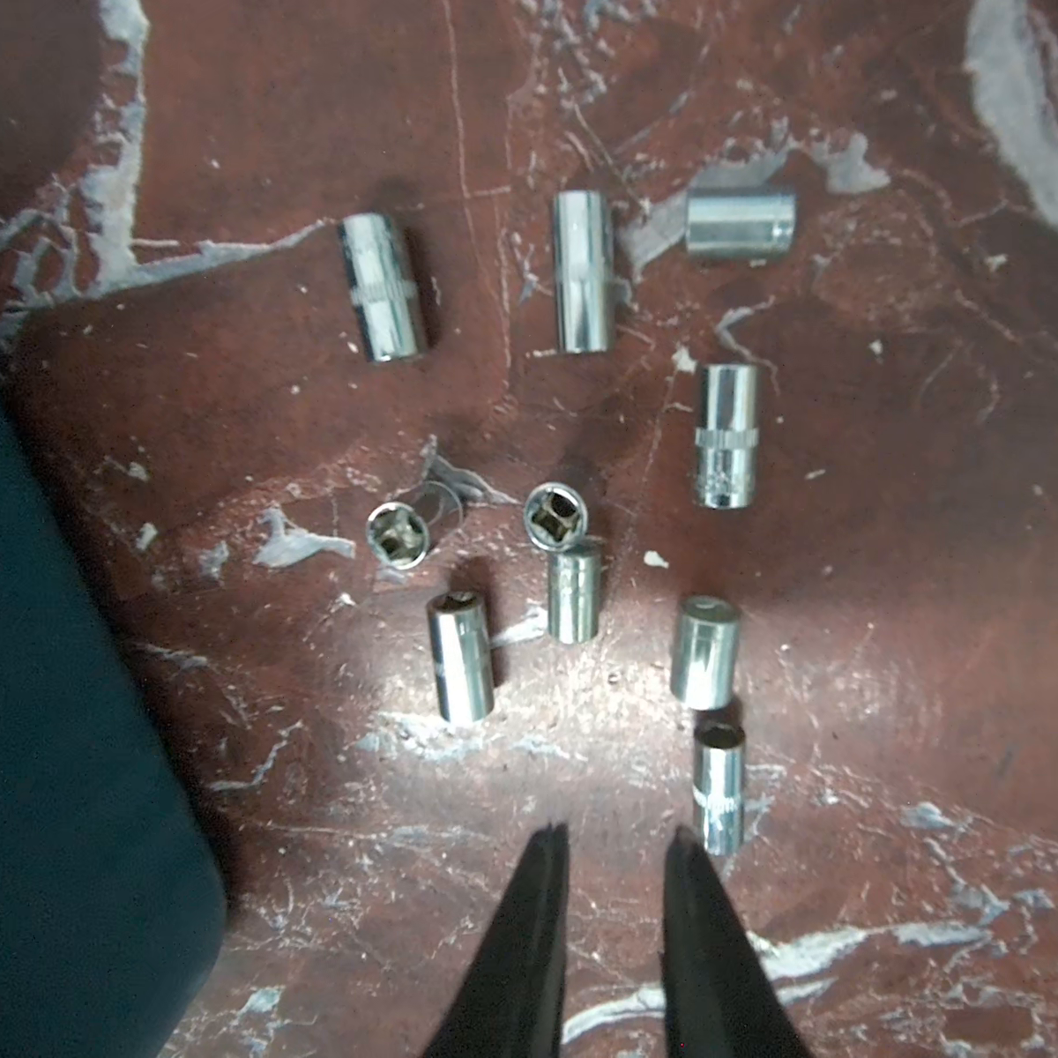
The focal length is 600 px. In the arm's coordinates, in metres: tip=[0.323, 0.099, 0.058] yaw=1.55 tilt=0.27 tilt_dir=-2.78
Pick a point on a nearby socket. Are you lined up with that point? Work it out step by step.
Nearby socket: at (716, 789)
Spot straight below the gripper: (635, 701)
Gap right in the picture ≈ 0.019 m
Gap up in the picture ≈ -0.014 m
Picture right, in the arm's axes = (cos(yaw), sin(yaw)) = (cos(1.55), sin(1.55)) = (0.021, 1.000)
Picture up, in the arm's axes = (-sin(yaw), cos(yaw)) = (-1.000, 0.021)
Move = gap right × picture right + gap up × picture up = 0.019 × (0.021, 1.000) + (-0.014) × (-1.000, 0.021) = (0.014, 0.019) m
Goal = tip + move = (0.323, 0.099) + (0.014, 0.019) = (0.337, 0.118) m
Length of the move = √(0.014² + 0.019²) = 0.024 m
Lined up (within 0.02 m)? 0.024 ≥ 0.02, so no
